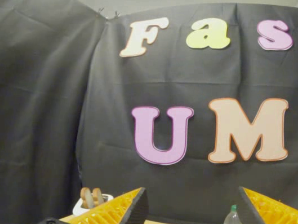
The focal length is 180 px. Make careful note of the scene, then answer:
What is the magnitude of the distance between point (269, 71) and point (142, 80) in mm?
628

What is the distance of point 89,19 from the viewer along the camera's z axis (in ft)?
3.741

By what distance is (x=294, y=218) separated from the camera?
0.063 m

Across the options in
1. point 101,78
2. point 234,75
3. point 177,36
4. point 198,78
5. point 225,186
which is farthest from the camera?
point 101,78

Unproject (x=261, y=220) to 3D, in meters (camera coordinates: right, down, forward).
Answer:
(0.059, 0.072, 0.073)

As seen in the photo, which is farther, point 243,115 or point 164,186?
point 164,186

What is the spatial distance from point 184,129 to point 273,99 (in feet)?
1.376

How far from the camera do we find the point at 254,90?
699 millimetres

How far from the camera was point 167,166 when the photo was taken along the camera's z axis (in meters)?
0.776

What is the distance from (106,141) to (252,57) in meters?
0.869

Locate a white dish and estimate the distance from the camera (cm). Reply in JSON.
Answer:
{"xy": [79, 208], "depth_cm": 49.0}

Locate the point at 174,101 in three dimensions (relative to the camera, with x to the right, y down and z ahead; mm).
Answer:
(118, -54, 842)

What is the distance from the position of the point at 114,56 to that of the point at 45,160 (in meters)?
0.780

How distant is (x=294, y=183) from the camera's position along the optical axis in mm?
522

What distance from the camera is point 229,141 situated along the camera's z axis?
0.690 m

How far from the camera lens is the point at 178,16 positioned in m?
1.015

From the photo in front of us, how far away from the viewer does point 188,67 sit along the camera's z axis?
86.5 cm

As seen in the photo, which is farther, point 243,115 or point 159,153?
point 159,153
